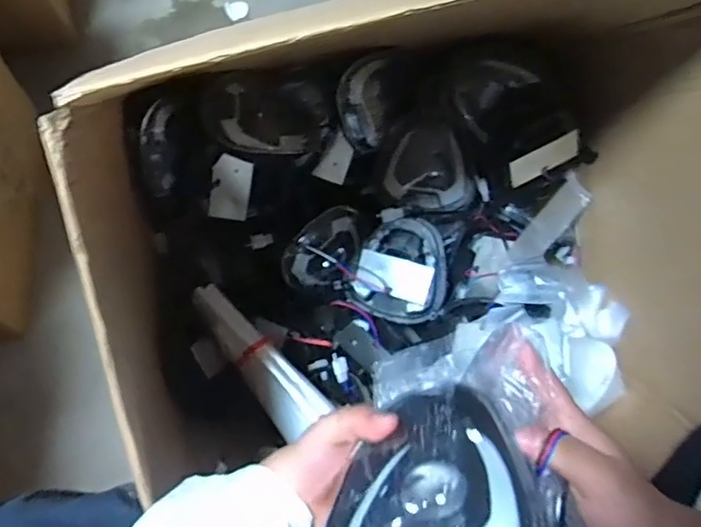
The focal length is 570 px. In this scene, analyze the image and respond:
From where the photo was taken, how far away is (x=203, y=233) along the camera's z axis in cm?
76.0

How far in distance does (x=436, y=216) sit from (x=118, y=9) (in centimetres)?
98.6

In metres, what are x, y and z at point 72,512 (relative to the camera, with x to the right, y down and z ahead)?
(-0.198, 0.178, 0.410)

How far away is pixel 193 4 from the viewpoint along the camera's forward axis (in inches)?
49.84

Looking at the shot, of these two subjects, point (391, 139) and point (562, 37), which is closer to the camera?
point (562, 37)

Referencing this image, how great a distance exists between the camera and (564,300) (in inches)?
26.03

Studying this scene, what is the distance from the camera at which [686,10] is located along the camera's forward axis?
22.49 inches

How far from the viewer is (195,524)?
0.385 m

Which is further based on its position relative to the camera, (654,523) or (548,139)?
(548,139)

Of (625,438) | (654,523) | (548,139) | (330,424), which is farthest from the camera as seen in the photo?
(548,139)

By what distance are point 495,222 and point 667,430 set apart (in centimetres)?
33.0

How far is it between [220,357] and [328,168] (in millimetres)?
314

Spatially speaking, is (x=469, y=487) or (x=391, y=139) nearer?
(x=469, y=487)

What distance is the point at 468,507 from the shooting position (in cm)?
32.6

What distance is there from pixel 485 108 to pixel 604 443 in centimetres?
53.9

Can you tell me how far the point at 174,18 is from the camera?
4.107 ft

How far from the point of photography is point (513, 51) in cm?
72.9

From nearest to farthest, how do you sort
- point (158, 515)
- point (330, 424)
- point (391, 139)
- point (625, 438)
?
point (330, 424), point (158, 515), point (625, 438), point (391, 139)

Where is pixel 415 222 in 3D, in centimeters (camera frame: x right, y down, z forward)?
(8.8, -5.4, 76.9)

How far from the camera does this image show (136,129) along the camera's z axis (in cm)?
69.8

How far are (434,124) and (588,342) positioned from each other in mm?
353

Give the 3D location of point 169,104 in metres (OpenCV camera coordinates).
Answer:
(-0.220, -0.193, 0.699)

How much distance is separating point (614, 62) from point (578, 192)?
0.165 metres
